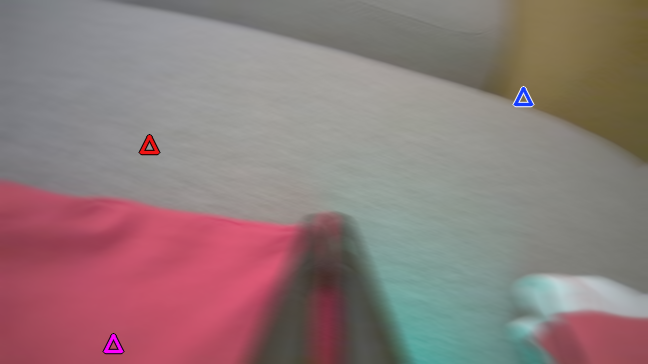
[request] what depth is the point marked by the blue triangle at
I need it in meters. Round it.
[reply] 0.30 m
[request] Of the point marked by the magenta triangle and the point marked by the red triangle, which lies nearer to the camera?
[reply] The point marked by the magenta triangle
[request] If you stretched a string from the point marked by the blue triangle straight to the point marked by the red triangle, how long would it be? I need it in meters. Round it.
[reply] 0.39 m
